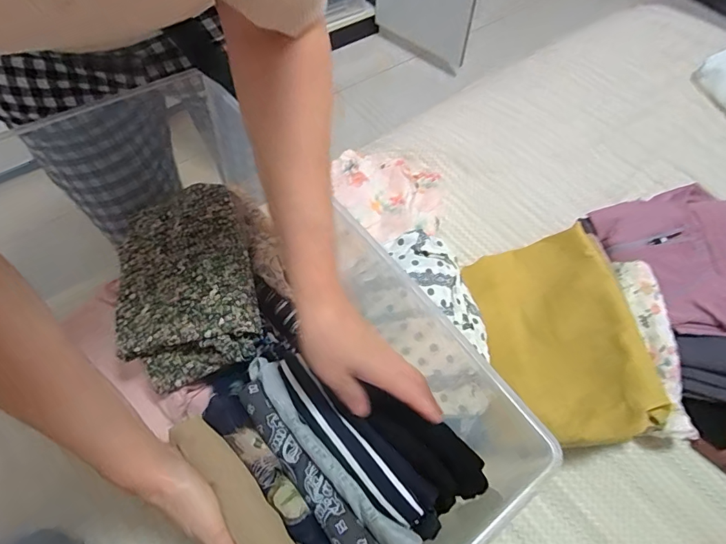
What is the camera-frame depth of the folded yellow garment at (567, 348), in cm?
53.2
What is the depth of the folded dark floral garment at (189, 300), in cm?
50.2
